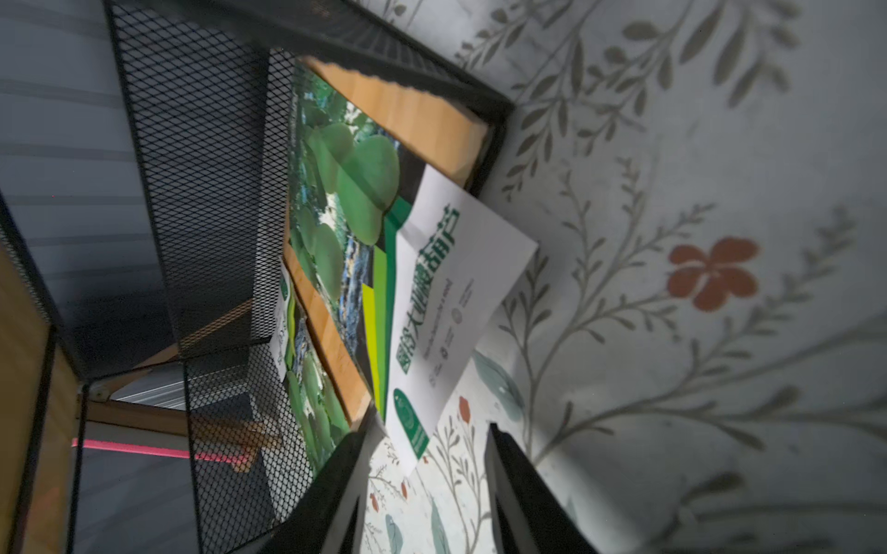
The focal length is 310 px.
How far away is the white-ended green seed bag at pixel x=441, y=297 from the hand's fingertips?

4.3 centimeters

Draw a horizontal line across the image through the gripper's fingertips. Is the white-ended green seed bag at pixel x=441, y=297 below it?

no

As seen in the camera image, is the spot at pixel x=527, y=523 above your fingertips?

no

